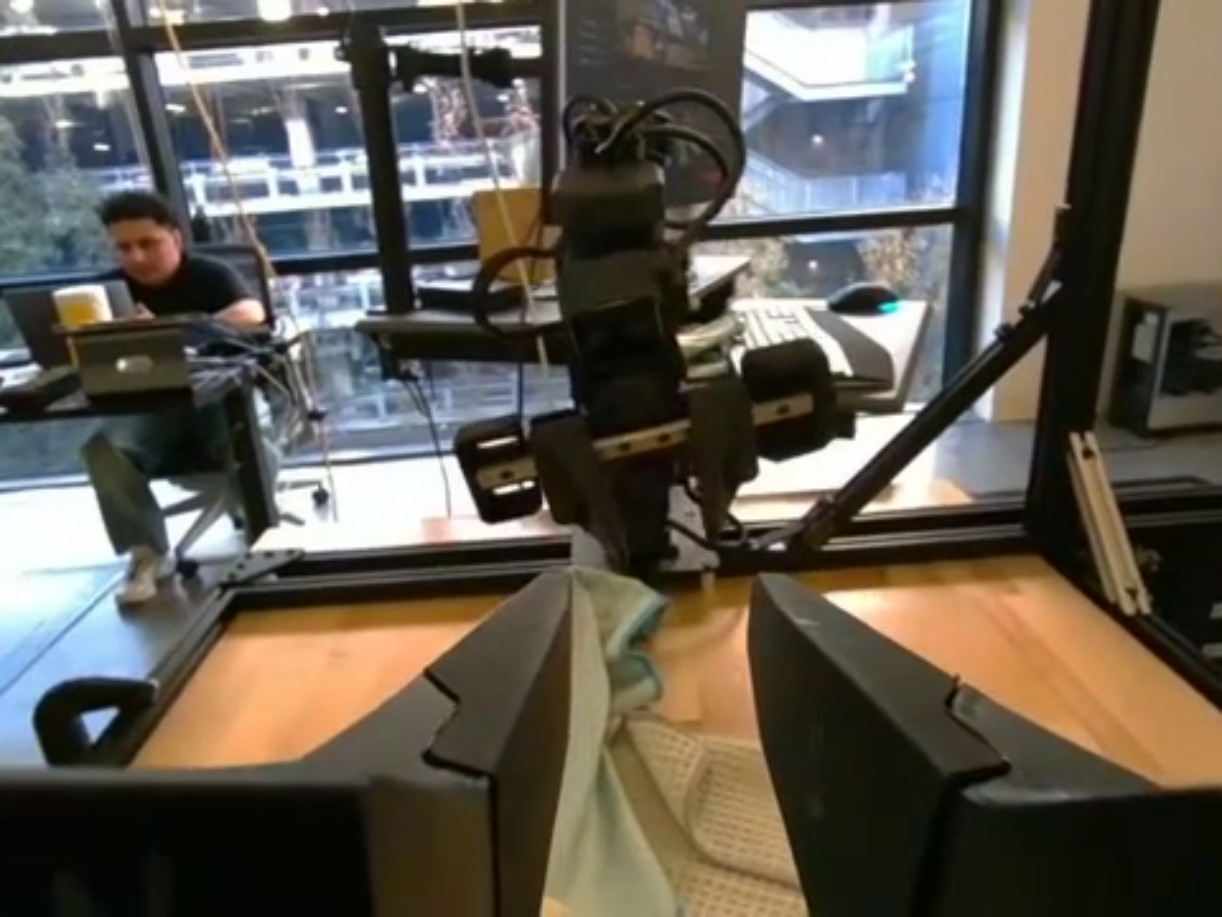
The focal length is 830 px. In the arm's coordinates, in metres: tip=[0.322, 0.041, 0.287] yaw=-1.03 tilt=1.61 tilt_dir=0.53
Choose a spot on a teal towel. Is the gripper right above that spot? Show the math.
Teal towel: at (609, 880)
Spot straight below the gripper: below the picture
Gap right in the picture ≈ -0.019 m
Gap up in the picture ≈ 0.234 m
Picture right, in the arm's axes = (cos(yaw), sin(yaw)) = (cos(-1.03), sin(-1.03)) = (0.515, -0.857)
Picture up, in the arm's axes = (-sin(yaw), cos(yaw)) = (0.857, 0.515)
Move = gap right × picture right + gap up × picture up = -0.019 × (0.515, -0.857) + 0.234 × (0.857, 0.515) = (0.191, 0.137) m
Goal = tip + move = (0.322, 0.041) + (0.191, 0.137) = (0.513, 0.178) m
Length of the move = √(0.191² + 0.137²) = 0.235 m
Lined up (within 0.02 m)? 0.235 ≥ 0.02, so no
